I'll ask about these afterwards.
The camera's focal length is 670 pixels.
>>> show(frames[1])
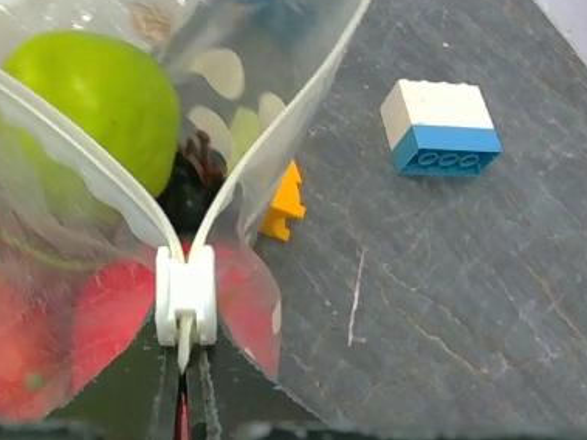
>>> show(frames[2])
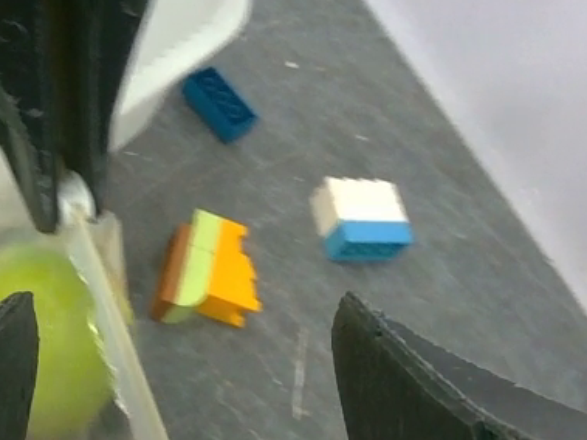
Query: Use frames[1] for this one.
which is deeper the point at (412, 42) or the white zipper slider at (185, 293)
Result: The point at (412, 42).
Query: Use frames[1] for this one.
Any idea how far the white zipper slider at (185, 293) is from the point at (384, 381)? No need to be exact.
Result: 0.30 meters.
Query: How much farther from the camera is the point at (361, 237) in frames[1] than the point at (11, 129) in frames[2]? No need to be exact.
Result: 0.27 meters.
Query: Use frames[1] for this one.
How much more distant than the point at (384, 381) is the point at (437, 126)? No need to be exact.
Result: 0.07 meters.
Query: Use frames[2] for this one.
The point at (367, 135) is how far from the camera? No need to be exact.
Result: 0.65 meters.
